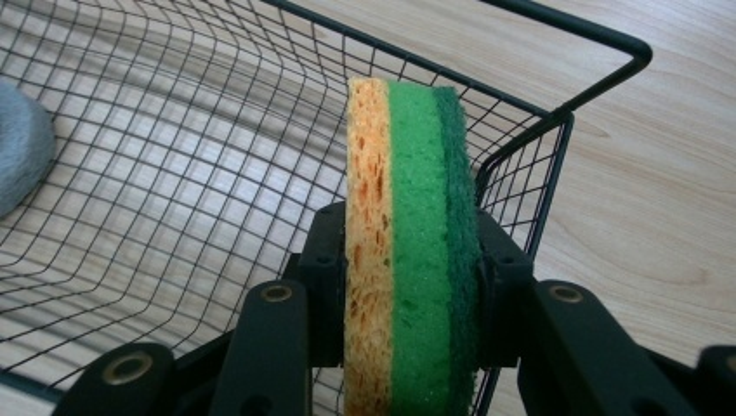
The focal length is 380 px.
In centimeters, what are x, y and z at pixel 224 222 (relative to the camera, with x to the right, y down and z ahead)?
(-7.4, 0.7, 19.7)

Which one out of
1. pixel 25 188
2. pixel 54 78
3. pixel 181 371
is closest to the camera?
pixel 181 371

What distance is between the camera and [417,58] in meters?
0.137

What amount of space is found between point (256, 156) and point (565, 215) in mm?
173

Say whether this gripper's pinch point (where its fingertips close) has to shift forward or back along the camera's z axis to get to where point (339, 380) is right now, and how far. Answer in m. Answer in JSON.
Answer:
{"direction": "forward", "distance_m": 0.074}

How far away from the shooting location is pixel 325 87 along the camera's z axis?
0.208m

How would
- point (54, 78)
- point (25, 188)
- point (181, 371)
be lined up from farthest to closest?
1. point (54, 78)
2. point (25, 188)
3. point (181, 371)

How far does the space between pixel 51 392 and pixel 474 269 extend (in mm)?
123

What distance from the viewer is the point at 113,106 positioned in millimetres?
205

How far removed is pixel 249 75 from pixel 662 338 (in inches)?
10.49

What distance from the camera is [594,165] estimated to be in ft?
0.704

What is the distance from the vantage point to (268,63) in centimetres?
21.3

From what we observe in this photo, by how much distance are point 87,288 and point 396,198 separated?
18.6 centimetres

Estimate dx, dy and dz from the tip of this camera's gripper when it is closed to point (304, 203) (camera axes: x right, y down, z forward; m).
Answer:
(-0.042, -0.011, 0.089)

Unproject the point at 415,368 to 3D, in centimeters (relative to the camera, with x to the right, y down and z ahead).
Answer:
(0.9, 3.1, 7.2)

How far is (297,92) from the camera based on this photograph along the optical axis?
0.211 m

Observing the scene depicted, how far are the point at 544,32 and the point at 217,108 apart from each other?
0.199 m

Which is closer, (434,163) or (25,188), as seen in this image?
(434,163)

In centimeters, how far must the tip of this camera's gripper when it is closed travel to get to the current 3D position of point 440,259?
3.8

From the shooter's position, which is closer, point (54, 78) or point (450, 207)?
point (450, 207)

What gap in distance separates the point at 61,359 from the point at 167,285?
0.057 meters

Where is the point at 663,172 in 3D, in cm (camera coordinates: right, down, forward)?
(17.3, -2.1, 21.7)

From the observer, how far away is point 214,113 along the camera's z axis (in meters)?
0.207

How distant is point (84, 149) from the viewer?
0.654 feet

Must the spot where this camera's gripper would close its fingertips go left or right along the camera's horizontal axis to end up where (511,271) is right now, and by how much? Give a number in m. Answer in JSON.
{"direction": "right", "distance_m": 0.021}

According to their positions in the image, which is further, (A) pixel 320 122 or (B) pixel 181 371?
(A) pixel 320 122

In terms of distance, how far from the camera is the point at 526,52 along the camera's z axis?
0.738 ft
